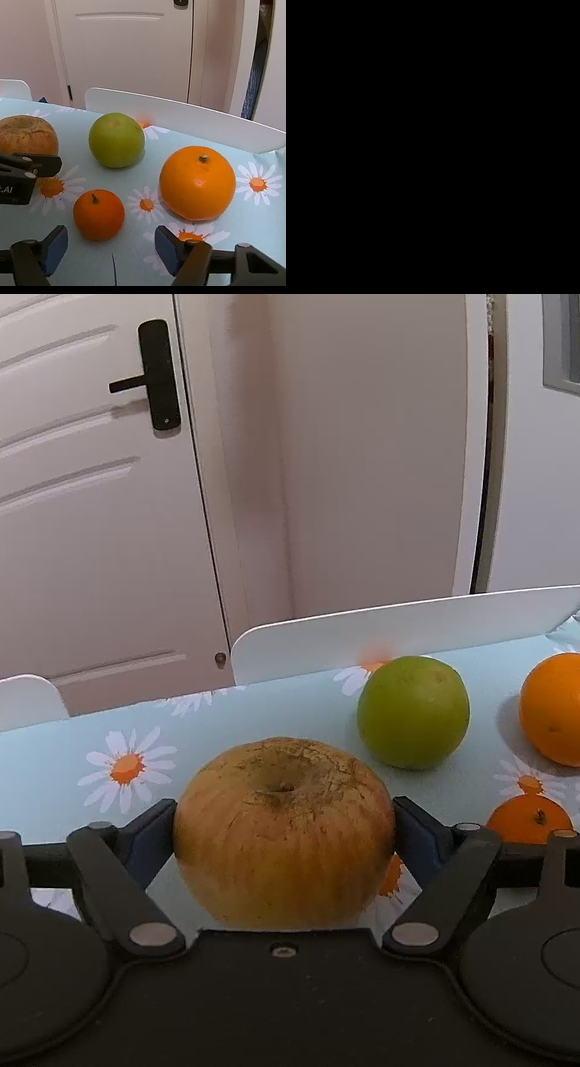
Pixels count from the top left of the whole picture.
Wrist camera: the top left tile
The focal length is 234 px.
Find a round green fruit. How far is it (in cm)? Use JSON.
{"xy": [116, 140], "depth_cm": 19.6}
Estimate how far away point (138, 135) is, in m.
0.201
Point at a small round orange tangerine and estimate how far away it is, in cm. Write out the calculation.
Position in the image: (98, 214)
Endpoints: (72, 215), (125, 215)
Apparent span = 125 − 72 = 53 px
Physical span ≈ 3.7 cm
Depth = focal length × physical span ÷ apparent span = 234 × 3.7 ÷ 53 = 16.3 cm
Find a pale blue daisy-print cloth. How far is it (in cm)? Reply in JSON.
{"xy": [278, 233], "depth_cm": 15.0}
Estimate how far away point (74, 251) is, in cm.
16.7
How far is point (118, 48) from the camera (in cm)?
107.2
